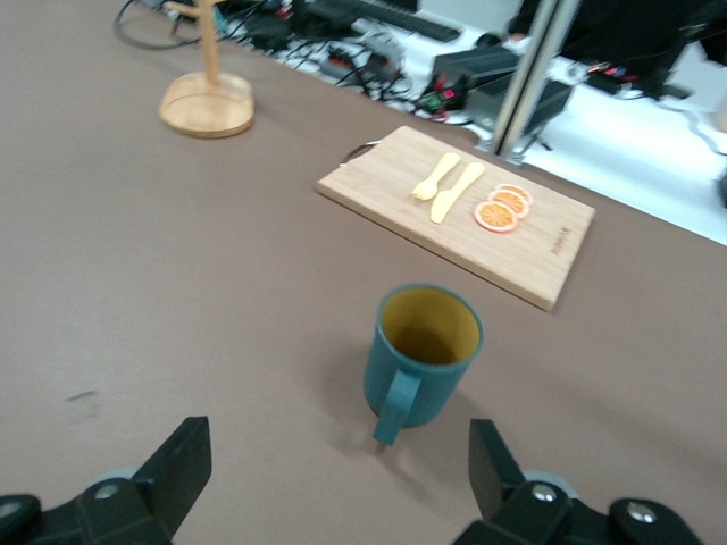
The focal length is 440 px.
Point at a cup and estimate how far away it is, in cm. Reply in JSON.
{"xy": [427, 334], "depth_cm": 38.4}
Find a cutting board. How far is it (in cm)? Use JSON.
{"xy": [526, 260], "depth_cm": 53.2}
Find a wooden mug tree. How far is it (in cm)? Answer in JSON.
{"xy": [206, 105], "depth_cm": 70.1}
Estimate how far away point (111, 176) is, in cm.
55.4
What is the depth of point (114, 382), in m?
0.362
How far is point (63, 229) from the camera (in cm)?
47.5
